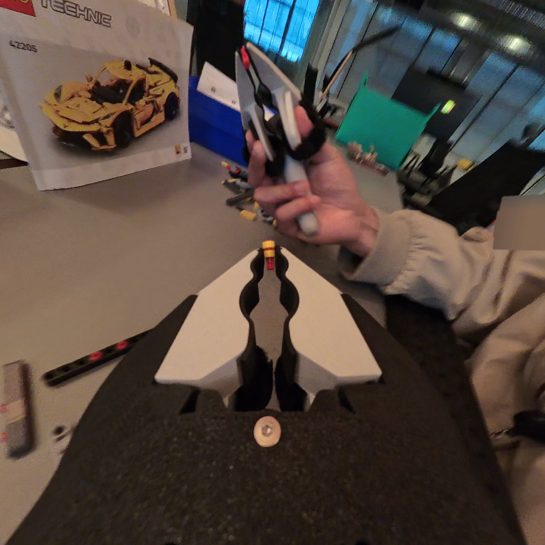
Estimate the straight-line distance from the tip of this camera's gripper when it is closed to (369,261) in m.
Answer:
0.179

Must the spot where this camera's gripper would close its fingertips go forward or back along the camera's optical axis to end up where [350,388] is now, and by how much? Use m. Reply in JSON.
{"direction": "back", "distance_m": 0.090}

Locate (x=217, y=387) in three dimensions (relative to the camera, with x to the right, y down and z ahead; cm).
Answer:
(-1.6, 3.3, 6.5)

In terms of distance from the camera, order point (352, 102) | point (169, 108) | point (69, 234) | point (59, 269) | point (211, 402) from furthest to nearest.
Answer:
point (352, 102) > point (169, 108) > point (69, 234) > point (59, 269) > point (211, 402)

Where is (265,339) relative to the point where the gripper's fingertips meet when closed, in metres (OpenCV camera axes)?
(-0.007, 0.082, 0.075)

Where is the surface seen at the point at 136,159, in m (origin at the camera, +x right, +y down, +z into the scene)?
(-0.211, -0.176, 0.356)

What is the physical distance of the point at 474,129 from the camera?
496.6cm

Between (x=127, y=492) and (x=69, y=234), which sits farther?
(x=69, y=234)

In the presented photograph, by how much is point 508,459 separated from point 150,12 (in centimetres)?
64.4

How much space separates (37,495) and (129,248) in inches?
7.81

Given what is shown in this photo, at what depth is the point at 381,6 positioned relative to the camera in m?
4.583

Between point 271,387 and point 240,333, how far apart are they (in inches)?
5.59

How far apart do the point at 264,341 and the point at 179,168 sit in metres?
0.374

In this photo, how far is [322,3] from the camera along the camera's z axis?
4.786m

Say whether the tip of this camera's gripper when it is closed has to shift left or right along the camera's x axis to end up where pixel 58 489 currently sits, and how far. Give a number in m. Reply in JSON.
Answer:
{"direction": "left", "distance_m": 0.042}

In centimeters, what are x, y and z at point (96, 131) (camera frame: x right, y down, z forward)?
(-21.9, -17.6, 28.4)

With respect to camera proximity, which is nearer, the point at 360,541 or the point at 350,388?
the point at 360,541

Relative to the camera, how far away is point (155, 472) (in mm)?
44

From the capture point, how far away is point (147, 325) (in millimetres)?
198

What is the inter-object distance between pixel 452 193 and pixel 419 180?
3869 mm

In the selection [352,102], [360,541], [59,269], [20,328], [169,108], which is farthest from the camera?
[352,102]

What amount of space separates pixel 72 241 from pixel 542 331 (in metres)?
0.527

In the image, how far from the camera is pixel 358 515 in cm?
3.9

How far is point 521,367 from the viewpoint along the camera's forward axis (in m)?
0.273

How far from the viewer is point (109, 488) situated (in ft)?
0.137

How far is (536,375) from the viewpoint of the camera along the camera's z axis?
9.87 inches

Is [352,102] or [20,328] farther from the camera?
[352,102]
